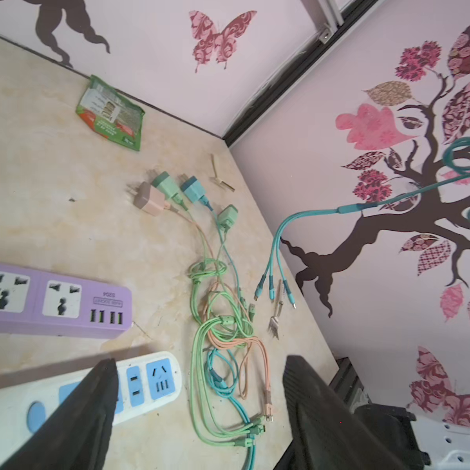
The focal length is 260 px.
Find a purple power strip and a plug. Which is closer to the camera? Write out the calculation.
Purple power strip: pixel (10, 299), depth: about 23.6 cm
Plug: pixel (149, 201), depth: about 43.9 cm
Depths: 23.6 < 43.9
Closer: purple power strip
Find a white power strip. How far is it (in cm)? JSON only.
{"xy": [13, 410], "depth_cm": 20.3}
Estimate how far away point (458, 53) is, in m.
0.579
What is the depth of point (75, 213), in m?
0.362
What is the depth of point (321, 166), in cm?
76.2
